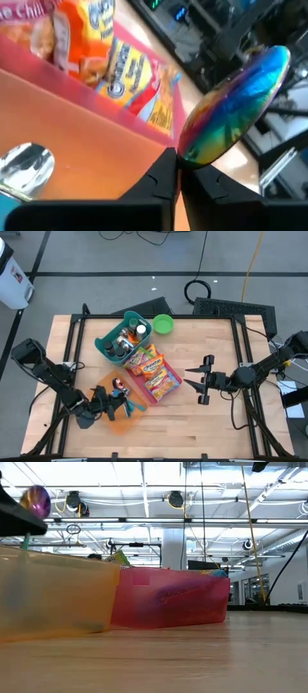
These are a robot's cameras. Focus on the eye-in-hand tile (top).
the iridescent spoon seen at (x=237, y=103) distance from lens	2.7 inches.
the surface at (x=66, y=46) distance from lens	8.2 inches.
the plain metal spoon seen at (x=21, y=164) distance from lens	5.6 inches.
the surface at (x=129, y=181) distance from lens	8.6 inches.
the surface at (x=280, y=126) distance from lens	32.1 inches.
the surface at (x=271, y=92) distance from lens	2.6 inches.
